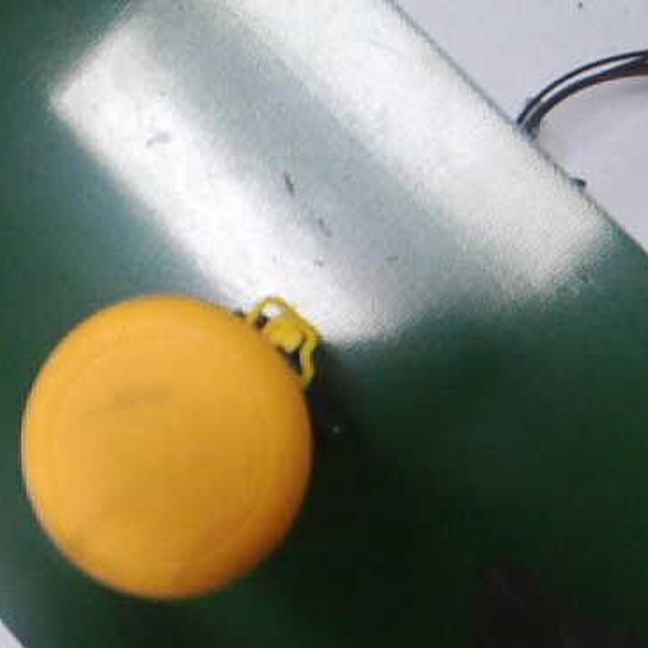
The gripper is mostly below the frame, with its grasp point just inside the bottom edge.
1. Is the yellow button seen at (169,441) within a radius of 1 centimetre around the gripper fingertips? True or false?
False
